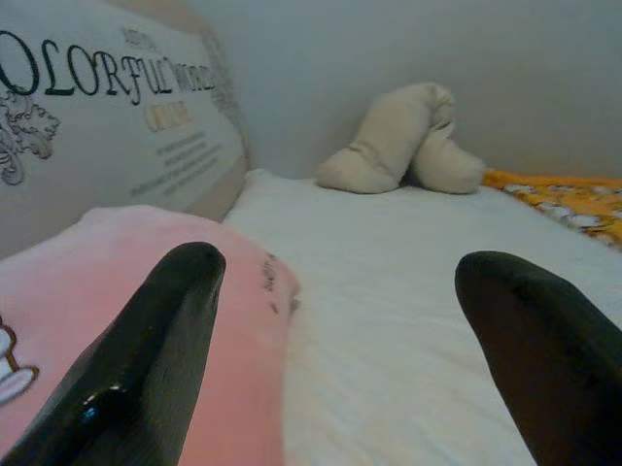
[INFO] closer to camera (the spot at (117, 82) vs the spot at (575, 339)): spot at (575, 339)
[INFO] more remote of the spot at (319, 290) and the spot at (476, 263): spot at (319, 290)
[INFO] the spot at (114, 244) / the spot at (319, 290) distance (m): 0.278
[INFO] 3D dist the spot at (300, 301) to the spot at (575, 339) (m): 0.431
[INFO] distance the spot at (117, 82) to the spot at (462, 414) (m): 0.569
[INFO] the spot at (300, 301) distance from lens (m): 0.486
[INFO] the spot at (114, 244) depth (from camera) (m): 0.305
